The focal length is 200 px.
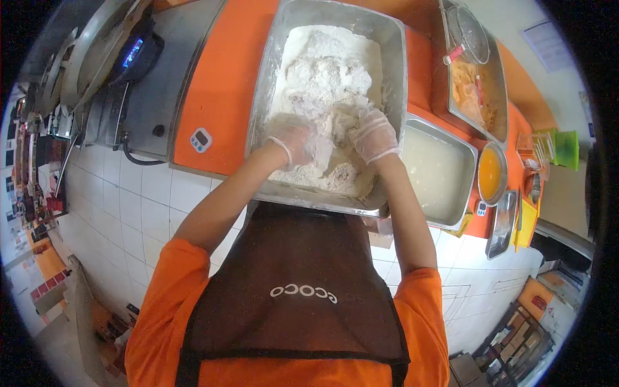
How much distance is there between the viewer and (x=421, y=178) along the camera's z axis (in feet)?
1.599

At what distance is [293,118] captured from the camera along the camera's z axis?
41.6 cm

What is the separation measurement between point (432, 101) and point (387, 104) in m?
0.236

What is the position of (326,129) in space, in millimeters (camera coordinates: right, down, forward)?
(68, -149, 449)

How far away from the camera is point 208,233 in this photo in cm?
30.3

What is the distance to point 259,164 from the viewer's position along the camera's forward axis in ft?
1.125

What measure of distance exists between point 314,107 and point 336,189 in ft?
0.703

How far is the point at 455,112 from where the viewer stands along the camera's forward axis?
0.370 meters

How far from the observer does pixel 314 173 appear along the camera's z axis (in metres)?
0.481

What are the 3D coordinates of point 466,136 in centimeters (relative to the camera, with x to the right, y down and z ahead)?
(58.5, -19.3, 48.2)

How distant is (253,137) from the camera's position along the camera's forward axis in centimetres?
38.4

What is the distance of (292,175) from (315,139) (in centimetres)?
10.9

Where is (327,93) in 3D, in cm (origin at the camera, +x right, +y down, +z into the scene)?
(7.5, -24.8, 45.2)

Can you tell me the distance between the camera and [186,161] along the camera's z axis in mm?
544

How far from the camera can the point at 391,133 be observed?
1.174 ft
